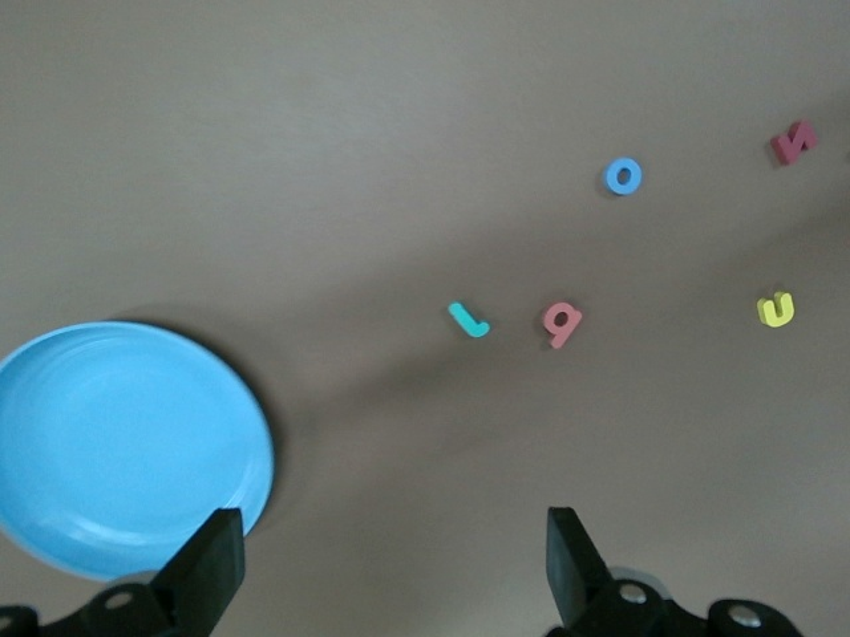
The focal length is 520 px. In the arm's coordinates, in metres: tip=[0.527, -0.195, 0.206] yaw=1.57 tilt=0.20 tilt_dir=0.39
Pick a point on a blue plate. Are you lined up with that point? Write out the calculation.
Blue plate: at (134, 434)
Where the gripper would land: (390, 329)
Gap right in the picture ≈ -0.187 m
Gap up in the picture ≈ -0.066 m
Picture right, in the arm's axes = (cos(yaw), sin(yaw)) = (cos(1.57), sin(1.57)) = (0.001, 1.000)
Picture up, in the arm's axes = (-sin(yaw), cos(yaw)) = (-1.000, 0.001)
Move = gap right × picture right + gap up × picture up = -0.187 × (0.001, 1.000) + (-0.066) × (-1.000, 0.001) = (0.066, -0.187) m
Goal = tip + move = (0.527, -0.195) + (0.066, -0.187) = (0.593, -0.382) m
Length of the move = √(0.066² + (-0.187)²) = 0.198 m
Lined up (within 0.02 m)? 0.198 ≥ 0.02, so no
